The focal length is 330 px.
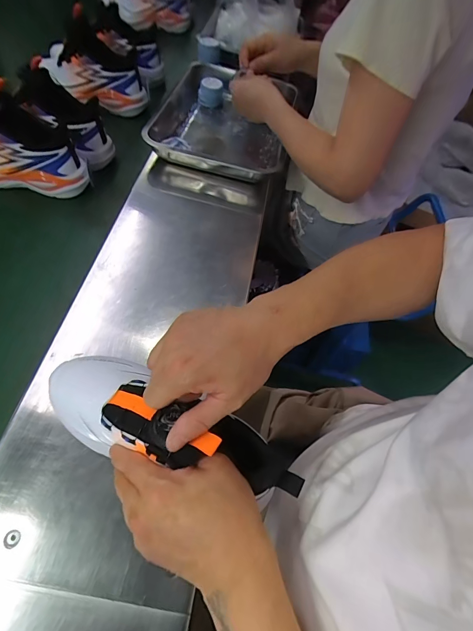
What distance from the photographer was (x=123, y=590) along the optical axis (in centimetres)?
30.8

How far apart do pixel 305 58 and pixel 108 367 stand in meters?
0.651

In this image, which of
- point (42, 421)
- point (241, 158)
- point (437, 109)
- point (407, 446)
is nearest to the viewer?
point (407, 446)

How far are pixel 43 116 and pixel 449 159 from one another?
158.9 cm

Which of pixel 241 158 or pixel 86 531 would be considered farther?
pixel 241 158

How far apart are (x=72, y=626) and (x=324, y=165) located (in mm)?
600

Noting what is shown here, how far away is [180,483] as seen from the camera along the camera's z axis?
9.97 inches

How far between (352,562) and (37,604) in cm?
27.8

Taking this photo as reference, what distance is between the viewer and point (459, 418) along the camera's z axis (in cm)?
23.6

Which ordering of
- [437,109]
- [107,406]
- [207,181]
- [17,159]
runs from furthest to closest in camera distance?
1. [207,181]
2. [17,159]
3. [437,109]
4. [107,406]

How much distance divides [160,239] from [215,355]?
12.65 inches

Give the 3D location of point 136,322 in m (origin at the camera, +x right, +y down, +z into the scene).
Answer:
(-0.134, 0.010, 0.448)

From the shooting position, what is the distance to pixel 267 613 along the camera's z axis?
222mm

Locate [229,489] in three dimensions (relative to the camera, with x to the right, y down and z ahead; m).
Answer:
(-0.006, 0.133, 0.256)

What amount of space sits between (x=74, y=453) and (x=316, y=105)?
66.2 centimetres

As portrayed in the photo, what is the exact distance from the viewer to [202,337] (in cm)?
26.4

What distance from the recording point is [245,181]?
61.8 centimetres

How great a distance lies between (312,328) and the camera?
0.292 meters

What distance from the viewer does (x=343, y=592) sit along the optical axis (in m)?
0.232

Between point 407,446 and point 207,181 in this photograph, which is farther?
point 207,181

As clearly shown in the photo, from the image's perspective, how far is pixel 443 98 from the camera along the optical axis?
46.5 centimetres

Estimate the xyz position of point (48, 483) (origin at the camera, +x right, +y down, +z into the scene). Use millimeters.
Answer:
(-194, 174, 344)
